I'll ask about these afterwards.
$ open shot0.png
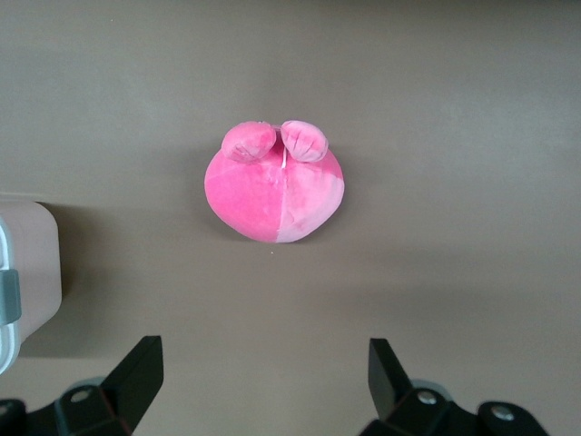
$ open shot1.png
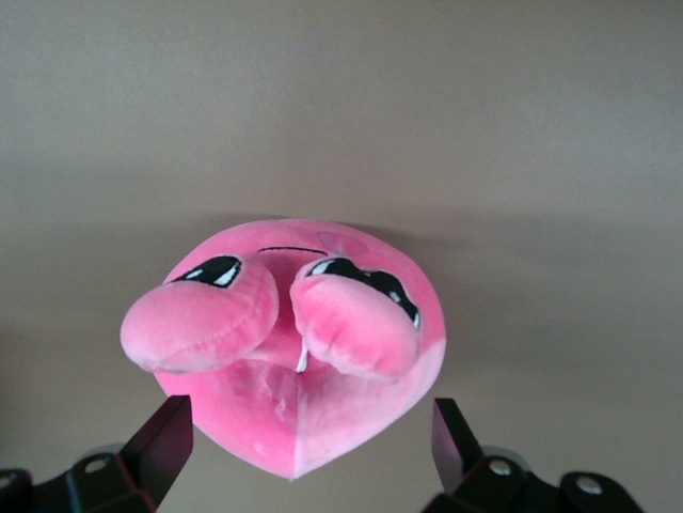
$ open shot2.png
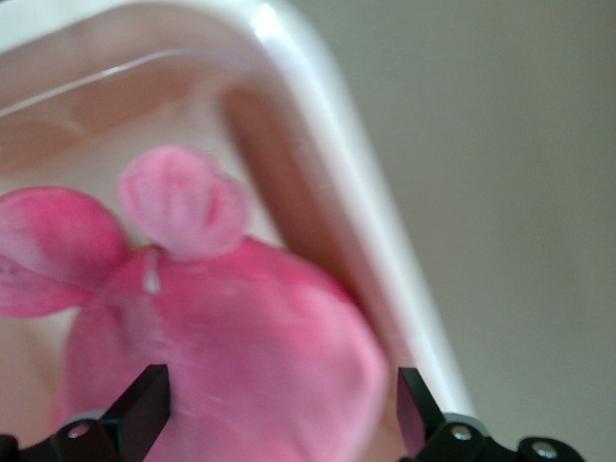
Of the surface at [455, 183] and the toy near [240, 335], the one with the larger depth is the surface at [455, 183].
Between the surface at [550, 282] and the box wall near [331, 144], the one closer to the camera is the box wall near [331, 144].
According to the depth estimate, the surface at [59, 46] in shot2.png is 22.3 cm from the camera.
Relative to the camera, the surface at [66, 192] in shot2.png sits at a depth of 17.5 cm.
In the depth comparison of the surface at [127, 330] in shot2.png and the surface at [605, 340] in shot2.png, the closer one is the surface at [127, 330] in shot2.png.
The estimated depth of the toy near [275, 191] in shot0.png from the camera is 40.7 cm.
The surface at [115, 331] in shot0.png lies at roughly 57.9 cm from the camera.
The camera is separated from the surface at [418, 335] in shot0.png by 59.4 cm.
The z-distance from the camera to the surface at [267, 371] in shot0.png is 59.7 cm.
